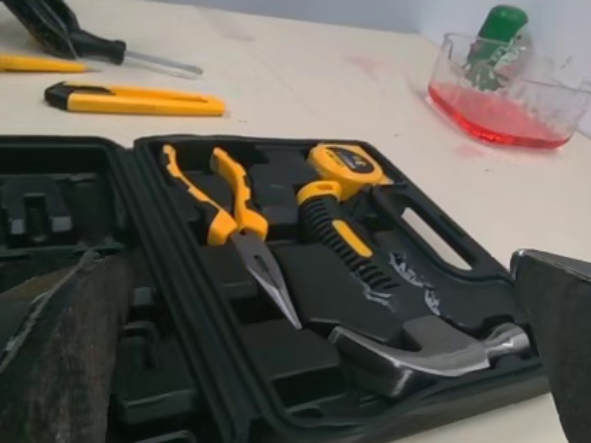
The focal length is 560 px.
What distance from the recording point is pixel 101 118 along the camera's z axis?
0.43 m

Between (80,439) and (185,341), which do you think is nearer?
(80,439)

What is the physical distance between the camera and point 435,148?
1.827 ft

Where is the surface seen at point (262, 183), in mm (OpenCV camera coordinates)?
(-21, -24, 349)

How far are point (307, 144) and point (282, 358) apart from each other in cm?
21.3

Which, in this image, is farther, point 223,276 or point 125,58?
point 125,58

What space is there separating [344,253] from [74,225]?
14.4 centimetres

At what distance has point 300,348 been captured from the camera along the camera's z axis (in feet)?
0.79

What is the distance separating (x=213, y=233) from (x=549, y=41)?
0.65m

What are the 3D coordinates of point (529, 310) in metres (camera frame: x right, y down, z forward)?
(0.041, 0.016, 0.099)

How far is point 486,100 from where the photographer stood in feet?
1.99

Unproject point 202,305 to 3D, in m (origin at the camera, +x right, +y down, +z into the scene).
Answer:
(-0.041, 0.037, 0.248)

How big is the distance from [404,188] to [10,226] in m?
0.25

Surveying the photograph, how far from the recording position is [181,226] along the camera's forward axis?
0.29 meters

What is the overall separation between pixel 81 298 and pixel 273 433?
146 millimetres

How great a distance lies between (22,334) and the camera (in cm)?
6.5

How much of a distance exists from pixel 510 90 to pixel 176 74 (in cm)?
34.8

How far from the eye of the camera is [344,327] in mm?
262

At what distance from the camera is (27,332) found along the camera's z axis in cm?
6.6

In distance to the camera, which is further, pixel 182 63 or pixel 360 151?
pixel 182 63

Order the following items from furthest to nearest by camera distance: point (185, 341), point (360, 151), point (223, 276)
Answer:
1. point (360, 151)
2. point (223, 276)
3. point (185, 341)

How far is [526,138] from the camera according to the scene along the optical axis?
0.61 m

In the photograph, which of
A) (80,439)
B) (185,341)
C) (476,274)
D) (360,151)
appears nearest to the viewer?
(80,439)
